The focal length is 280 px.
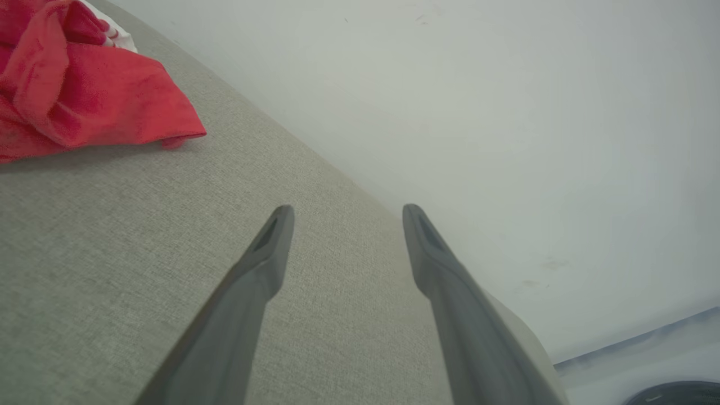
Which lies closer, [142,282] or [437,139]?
[142,282]

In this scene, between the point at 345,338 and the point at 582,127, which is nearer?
the point at 345,338

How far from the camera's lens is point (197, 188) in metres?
0.242

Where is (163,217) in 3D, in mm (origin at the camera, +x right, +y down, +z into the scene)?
(-147, 18, 205)

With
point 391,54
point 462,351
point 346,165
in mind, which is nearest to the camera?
point 462,351

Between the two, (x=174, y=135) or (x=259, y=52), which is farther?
(x=259, y=52)

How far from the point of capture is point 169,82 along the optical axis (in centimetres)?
22.8

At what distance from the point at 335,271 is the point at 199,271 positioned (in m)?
0.133

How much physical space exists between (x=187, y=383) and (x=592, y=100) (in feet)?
2.446

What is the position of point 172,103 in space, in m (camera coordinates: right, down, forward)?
(-0.156, -0.076, 0.228)

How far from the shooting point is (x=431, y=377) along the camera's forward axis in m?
0.288

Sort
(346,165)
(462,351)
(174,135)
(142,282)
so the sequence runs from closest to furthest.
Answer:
1. (462,351)
2. (142,282)
3. (174,135)
4. (346,165)

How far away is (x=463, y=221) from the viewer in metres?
0.722

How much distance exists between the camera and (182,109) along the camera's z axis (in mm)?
234

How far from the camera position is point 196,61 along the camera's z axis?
0.391 m

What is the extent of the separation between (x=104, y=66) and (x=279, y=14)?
1.356 ft

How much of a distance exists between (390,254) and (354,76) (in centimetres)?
37.3

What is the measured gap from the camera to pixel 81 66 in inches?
6.98

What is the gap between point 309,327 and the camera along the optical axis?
23.0 cm

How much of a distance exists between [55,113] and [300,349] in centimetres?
22.6

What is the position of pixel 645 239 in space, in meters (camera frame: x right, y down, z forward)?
(0.779, 0.126, 0.699)

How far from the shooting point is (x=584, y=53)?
19.68 inches

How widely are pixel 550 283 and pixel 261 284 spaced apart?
0.992 m
